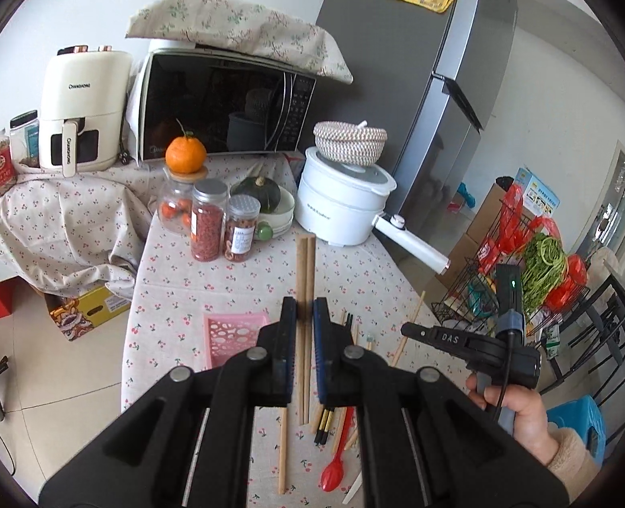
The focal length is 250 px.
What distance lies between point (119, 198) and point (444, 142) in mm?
916

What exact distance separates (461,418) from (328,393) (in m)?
0.04

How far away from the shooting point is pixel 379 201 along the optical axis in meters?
0.54

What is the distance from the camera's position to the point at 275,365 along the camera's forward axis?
0.07 metres

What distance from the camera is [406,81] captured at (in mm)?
557

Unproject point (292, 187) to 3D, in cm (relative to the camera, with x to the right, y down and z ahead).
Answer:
(-6.7, -22.3, 80.9)

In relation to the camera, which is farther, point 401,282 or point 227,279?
point 401,282

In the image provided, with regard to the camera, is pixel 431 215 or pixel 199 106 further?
pixel 431 215

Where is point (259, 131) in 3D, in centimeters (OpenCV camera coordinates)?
(-13.7, -32.3, 58.4)

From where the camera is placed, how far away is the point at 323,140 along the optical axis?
524 mm

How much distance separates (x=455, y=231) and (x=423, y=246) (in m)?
1.90

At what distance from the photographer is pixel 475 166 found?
2.22m

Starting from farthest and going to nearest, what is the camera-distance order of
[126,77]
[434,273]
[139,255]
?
[434,273] > [139,255] > [126,77]

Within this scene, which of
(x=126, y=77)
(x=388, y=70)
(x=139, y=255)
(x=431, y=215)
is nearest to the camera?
(x=126, y=77)

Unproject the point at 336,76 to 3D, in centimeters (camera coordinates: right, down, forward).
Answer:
(6.9, -47.9, 54.5)

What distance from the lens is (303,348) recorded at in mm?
140

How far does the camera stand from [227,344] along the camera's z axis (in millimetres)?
294

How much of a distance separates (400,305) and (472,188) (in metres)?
2.55

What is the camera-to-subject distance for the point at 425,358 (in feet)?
1.35

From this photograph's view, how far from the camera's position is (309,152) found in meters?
0.56

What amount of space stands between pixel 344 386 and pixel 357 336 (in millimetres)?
371

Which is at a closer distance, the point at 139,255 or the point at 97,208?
the point at 97,208

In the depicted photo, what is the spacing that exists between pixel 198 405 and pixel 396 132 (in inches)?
30.06
